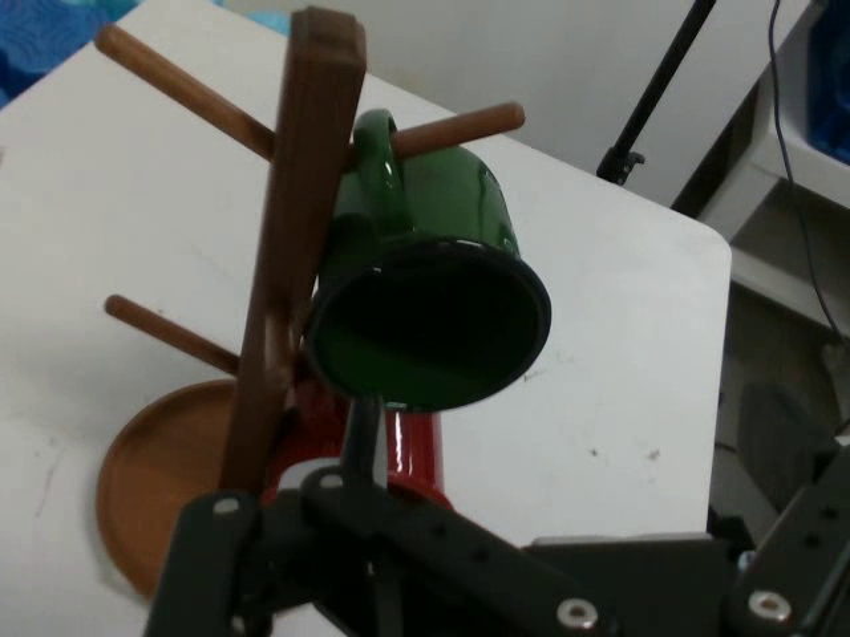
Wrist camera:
The scene depth at the green mug is 0.339 m.
A gripper closing on the green mug needs an opening of about 0.081 m.
